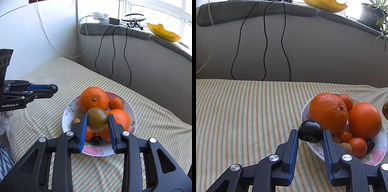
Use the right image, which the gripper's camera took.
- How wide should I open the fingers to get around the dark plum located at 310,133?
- 22 mm
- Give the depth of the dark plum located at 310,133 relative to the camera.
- 113 mm
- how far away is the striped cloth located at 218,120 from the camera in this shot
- 192 mm
